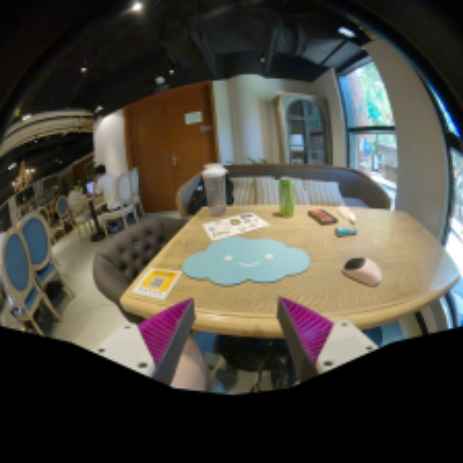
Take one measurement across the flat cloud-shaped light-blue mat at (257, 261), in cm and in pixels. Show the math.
Actual size ≈ 32.2 cm
Endpoints: (184, 261), (309, 261)
Size in the image = 309 − 184 = 125 px
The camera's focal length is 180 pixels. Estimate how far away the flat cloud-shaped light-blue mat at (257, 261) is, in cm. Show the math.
Distance from the camera = focal length × actual size / size in the image = 180 × 32.2 / 125 = 46.4 cm
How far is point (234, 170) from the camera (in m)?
1.757
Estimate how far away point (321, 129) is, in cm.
232.1
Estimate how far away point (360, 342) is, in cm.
6.4
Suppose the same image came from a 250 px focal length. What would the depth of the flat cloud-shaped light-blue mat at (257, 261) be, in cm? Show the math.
Distance from the camera = focal length × actual size / size in the image = 250 × 32.2 / 125 = 64.4 cm
